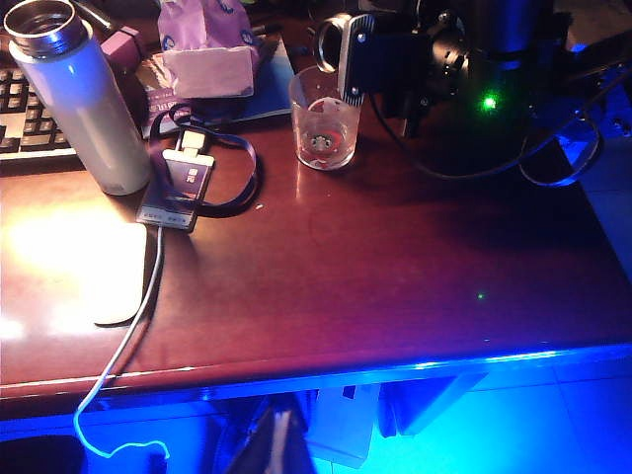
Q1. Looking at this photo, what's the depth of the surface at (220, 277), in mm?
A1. 458 mm

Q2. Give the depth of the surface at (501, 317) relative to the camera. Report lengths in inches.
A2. 17.3 in

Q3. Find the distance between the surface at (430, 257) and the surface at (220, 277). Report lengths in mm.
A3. 219 mm

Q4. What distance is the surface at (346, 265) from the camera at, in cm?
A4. 46.8 cm

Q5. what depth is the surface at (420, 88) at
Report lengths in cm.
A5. 44.1 cm

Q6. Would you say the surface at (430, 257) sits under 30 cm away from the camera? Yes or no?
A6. no

